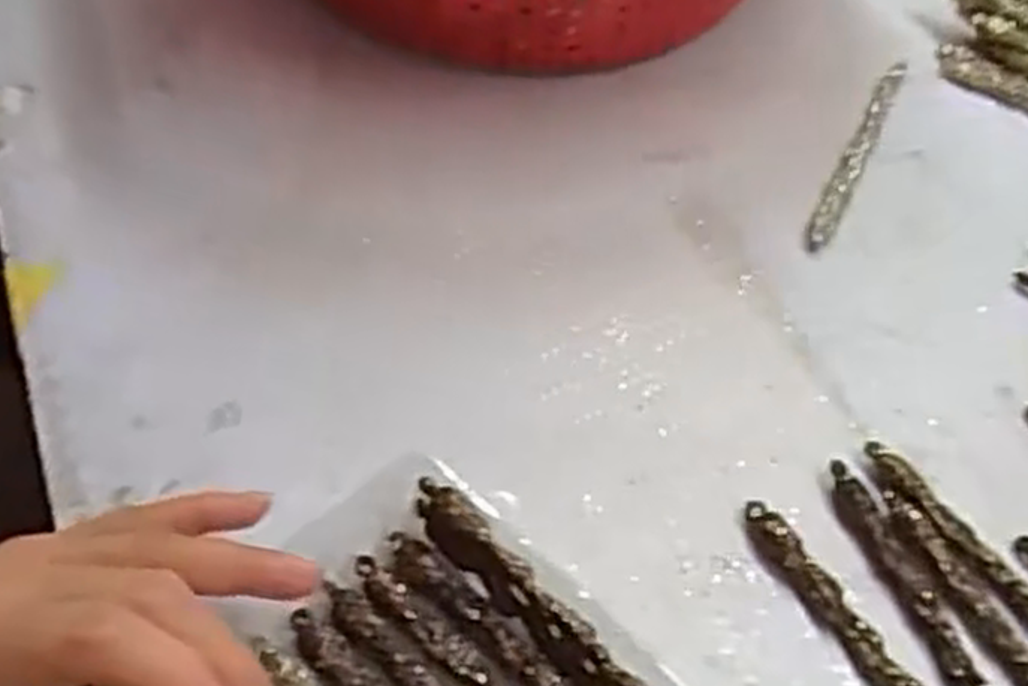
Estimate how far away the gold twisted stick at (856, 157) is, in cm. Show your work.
Endpoints: (899, 62), (809, 253)
Real span ≈ 10.5 cm
Span in the image = √((899 - 809)² + (253 - 62)²) = 211 px
Focal length ≈ 1150 px
Distance from the camera = focal length × real span / span in the image = 1150 × 10.5 / 211 = 57.2 cm
